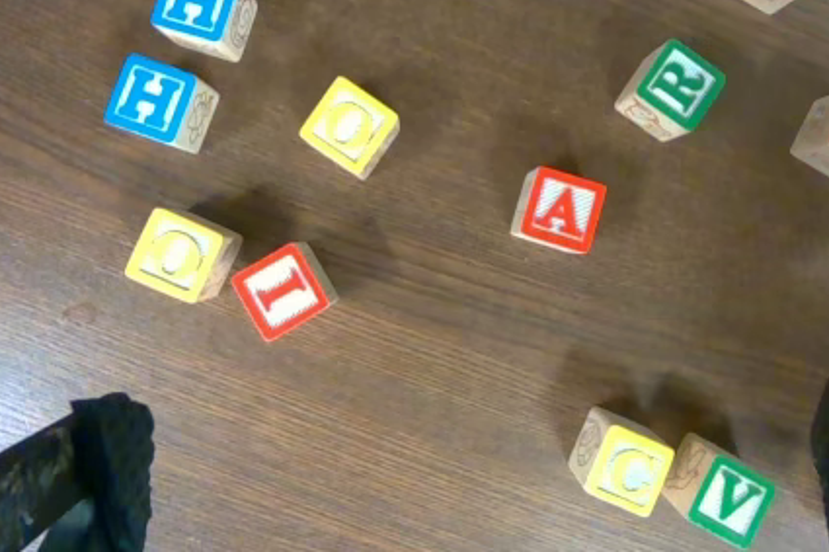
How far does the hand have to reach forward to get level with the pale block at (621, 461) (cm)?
11.6 cm
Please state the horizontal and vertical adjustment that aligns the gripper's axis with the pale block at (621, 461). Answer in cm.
right 6.6 cm, then down 13.7 cm
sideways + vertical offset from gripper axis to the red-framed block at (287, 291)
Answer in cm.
left 7.0 cm, then down 7.2 cm
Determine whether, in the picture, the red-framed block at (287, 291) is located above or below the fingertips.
above
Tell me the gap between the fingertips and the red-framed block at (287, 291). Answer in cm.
17.5 cm
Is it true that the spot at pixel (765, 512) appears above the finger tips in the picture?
no
